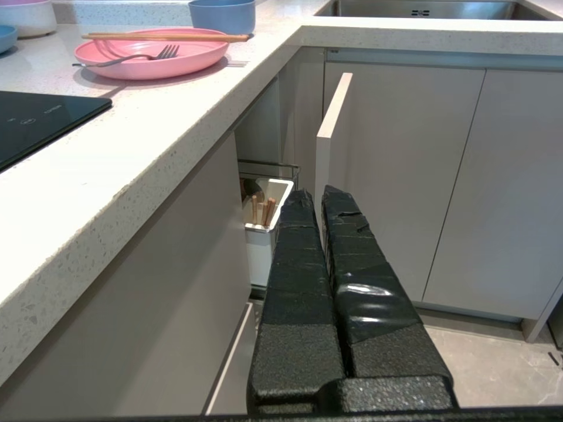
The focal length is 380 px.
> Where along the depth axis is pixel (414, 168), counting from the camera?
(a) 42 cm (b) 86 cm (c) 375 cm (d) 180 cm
b
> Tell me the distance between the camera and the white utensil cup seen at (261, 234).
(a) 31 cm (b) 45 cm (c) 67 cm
c
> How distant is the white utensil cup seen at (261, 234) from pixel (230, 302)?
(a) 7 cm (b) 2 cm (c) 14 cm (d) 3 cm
c
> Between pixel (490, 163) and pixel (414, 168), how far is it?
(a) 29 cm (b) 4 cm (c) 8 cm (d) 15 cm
d
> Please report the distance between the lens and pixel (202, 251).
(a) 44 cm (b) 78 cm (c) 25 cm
a
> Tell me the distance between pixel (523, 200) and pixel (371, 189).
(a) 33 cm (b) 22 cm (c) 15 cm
a
